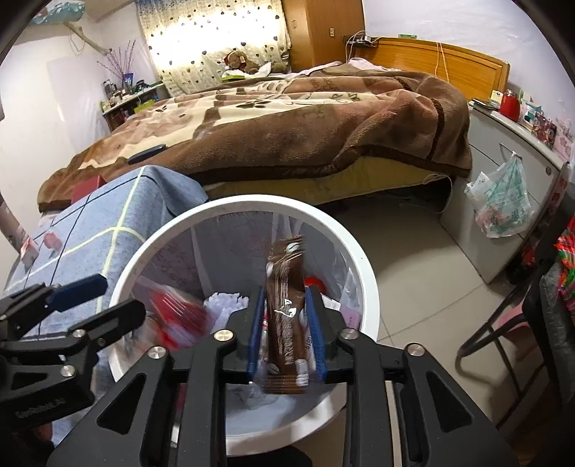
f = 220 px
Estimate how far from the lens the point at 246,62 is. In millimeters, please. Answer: 1778 mm.
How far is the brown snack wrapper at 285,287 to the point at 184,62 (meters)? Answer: 2.710 m.
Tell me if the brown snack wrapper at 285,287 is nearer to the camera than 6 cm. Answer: No.
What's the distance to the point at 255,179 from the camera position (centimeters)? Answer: 54.6 cm.
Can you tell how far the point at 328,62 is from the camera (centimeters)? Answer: 142.1 cm.
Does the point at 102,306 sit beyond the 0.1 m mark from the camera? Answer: Yes.
